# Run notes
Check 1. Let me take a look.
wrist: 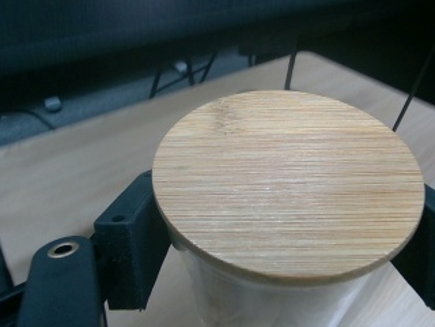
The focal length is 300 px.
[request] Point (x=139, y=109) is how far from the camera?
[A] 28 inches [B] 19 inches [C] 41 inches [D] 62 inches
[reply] [B]
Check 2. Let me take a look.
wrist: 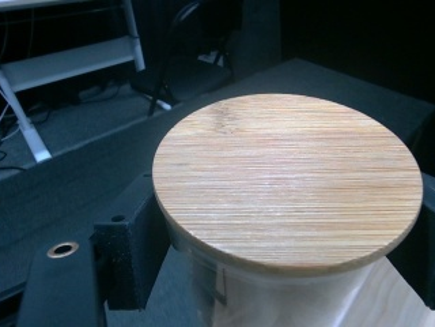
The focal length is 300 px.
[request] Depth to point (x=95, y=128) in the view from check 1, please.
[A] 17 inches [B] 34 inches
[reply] [A]
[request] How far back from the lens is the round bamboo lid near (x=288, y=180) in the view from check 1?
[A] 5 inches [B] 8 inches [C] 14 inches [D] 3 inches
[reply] [D]
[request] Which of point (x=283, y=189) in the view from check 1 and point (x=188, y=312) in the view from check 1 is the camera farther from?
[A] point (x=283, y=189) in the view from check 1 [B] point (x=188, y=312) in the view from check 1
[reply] [B]
